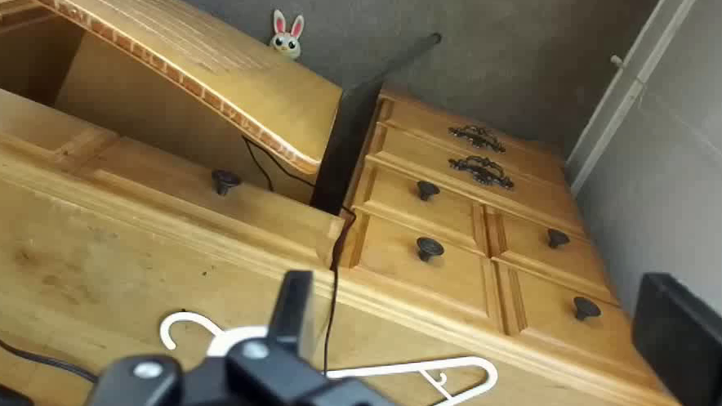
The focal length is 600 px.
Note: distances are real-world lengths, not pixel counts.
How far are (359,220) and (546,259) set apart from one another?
0.795ft

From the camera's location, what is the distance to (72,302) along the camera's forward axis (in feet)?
1.899

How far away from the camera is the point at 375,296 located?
54.1cm

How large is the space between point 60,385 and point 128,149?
262mm

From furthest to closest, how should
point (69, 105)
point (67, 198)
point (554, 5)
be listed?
point (554, 5)
point (69, 105)
point (67, 198)

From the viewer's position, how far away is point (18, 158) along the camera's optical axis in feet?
1.739

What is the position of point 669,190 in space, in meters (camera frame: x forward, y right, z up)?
(0.797, 0.408, 0.016)

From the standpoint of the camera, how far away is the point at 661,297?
5.81 inches

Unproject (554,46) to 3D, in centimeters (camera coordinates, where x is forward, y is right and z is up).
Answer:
(109.3, 34.9, 28.0)

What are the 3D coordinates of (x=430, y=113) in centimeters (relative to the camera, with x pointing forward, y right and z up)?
(110.0, 12.7, 16.2)

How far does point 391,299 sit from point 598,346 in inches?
8.77

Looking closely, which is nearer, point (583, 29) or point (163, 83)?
point (163, 83)

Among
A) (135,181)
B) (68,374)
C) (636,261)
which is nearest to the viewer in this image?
(135,181)

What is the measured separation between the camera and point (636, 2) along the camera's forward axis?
104.3 centimetres

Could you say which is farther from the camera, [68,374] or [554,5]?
[554,5]

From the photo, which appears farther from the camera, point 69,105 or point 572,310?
point 69,105

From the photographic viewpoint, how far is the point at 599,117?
1101mm

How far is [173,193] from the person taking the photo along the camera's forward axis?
57.0 cm

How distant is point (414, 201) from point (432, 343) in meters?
0.237

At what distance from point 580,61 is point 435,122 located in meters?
0.290

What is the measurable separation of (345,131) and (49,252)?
2.079 feet

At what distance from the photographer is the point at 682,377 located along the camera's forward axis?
137 mm

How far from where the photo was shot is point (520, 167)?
1009 mm
